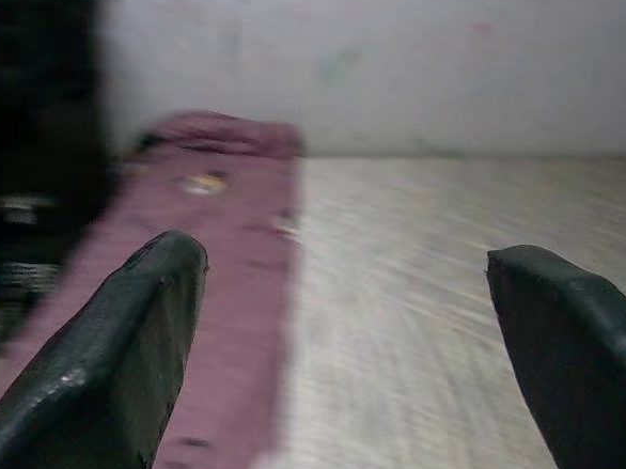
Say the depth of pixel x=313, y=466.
About 51.2 cm
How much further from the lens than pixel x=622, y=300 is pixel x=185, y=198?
About 99.8 cm
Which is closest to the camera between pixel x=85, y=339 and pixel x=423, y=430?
Pixel x=85, y=339
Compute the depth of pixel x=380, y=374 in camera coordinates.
About 63.6 cm
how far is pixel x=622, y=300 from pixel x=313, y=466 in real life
About 51.7 cm
